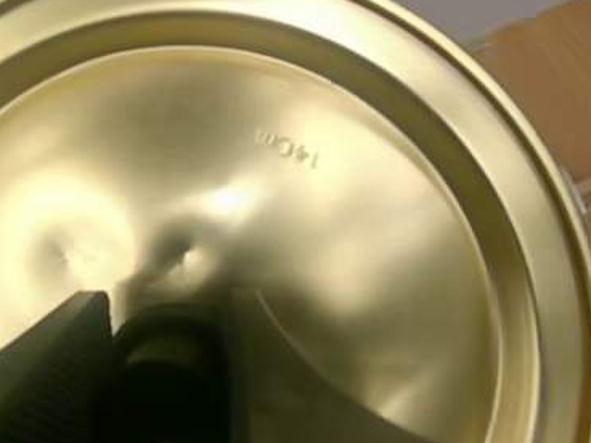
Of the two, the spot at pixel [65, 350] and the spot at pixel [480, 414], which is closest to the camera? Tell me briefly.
Should be the spot at pixel [65, 350].

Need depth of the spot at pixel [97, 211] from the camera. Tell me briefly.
Roughly 142 millimeters.

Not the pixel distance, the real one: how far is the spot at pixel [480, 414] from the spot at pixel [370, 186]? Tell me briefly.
Straight line: 57 millimeters.

